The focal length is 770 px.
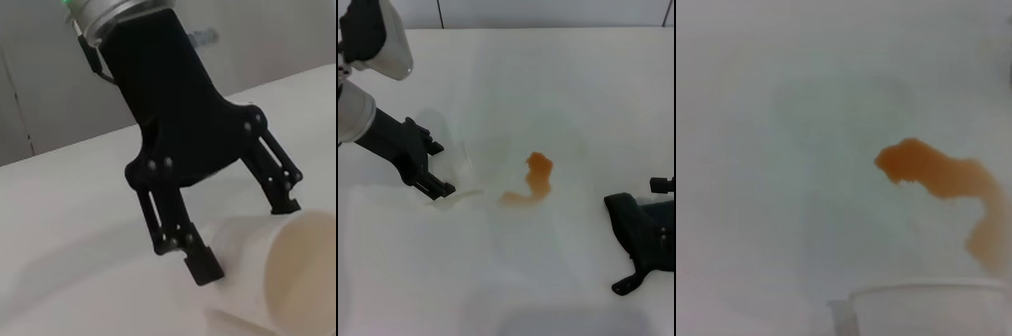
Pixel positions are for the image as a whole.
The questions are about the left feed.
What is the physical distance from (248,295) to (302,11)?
823 mm

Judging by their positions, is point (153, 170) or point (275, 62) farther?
point (275, 62)

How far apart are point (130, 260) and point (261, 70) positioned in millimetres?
842

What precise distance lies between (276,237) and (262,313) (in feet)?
0.128

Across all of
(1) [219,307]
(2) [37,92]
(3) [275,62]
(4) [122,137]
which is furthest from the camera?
(2) [37,92]

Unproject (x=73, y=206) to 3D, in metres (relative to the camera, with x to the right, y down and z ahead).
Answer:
(-0.079, 0.032, 0.652)

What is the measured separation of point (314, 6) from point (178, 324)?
0.771 m

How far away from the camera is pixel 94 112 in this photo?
183.1 cm

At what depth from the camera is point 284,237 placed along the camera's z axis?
0.397 metres

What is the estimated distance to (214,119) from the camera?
0.389 metres

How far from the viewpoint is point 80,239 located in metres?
0.587

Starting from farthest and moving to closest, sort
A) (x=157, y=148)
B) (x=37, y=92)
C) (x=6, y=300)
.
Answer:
(x=37, y=92), (x=6, y=300), (x=157, y=148)

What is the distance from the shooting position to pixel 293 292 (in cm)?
40.2

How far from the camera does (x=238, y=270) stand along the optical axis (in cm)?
40.5

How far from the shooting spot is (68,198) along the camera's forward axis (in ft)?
2.198

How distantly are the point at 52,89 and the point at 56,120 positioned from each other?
75 millimetres

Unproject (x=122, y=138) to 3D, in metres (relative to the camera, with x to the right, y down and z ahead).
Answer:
(-0.047, -0.031, 0.801)

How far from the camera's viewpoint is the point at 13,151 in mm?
1815

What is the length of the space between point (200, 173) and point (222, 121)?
2.9 cm

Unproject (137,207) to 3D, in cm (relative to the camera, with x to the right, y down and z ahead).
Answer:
(-2.5, 3.2, 62.2)

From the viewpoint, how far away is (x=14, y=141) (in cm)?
180.5

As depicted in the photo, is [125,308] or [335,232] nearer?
[335,232]

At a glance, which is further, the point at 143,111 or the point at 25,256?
the point at 25,256
